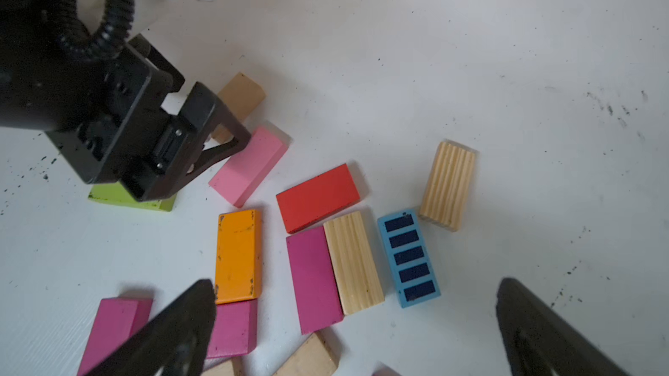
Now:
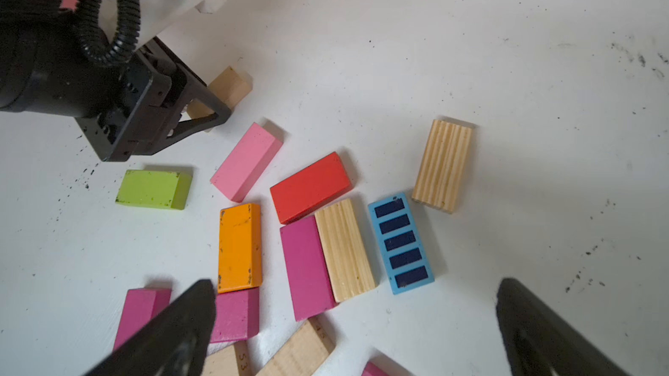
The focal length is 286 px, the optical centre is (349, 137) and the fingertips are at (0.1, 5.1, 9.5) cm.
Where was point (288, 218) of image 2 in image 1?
[295, 227]
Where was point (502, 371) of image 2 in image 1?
out of view
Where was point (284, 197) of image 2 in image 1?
[291, 206]
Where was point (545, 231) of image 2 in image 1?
[534, 251]
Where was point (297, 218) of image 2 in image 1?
[303, 227]
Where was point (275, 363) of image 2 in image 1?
out of view
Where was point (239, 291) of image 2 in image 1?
[239, 302]
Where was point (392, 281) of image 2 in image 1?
[401, 294]
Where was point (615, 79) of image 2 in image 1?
[589, 123]
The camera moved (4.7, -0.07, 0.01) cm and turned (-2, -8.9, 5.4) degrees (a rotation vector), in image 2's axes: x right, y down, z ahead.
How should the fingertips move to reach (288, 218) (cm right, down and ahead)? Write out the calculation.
Same point in image 1: (295, 227)
Lens distortion: small
With the camera's turn undone = (295, 227) rotated by (2, 8.9, -5.4) degrees = (348, 217)
Shift in x = 348 - 288 = 60 px
Pixels from centre = 348 - 349 = -1 px
Depth = (focal length × move right - pixels from centre × move ahead) / shift = (286 × 4.7 - (-1) × 0.01) / 60 = (1344.2 - (-0.01)) / 60 = 1344.21 / 60 = 22.4 cm
Right of the camera ≈ -4.8 cm
Down from the camera ≈ 5.9 cm
From the fingertips = (right, down, depth) - fingertips = (-4.8, 5.9, 22.4) - (0.1, 5.1, 9.5) = (-4.9, 0.8, 12.9) cm
Between the fingers? no
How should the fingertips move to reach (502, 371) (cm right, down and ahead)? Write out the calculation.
Same point in image 1: out of view, so can't triangulate
Estimated depth ≈ 17.5 cm
Right of the camera ≈ 9.4 cm
Down from the camera ≈ 13.4 cm
From the fingertips = (right, down, depth) - fingertips = (9.4, 13.4, 17.5) - (0.1, 5.1, 9.5) = (9.3, 8.3, 8.0) cm
Between the fingers? no
